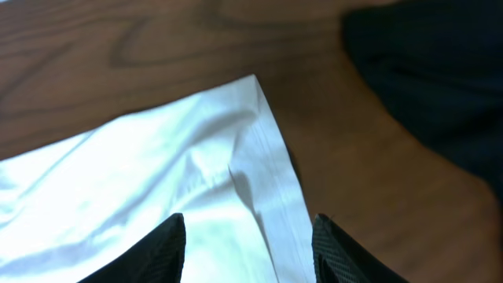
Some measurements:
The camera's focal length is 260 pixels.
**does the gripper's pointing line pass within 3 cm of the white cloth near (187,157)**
No

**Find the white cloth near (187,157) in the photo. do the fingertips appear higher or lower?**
Lower

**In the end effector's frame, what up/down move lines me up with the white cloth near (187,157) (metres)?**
Down 0.032 m

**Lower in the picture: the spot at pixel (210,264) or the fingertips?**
The spot at pixel (210,264)

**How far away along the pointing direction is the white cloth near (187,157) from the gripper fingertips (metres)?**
0.118 m

